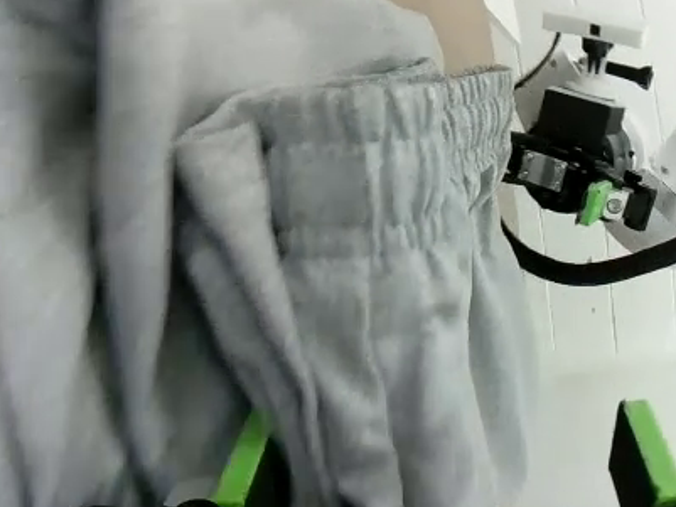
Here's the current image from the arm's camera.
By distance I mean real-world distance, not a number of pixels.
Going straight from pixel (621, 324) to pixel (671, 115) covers 64 cm.
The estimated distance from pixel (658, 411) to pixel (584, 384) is 27 cm.
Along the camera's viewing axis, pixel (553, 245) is 170 cm out.
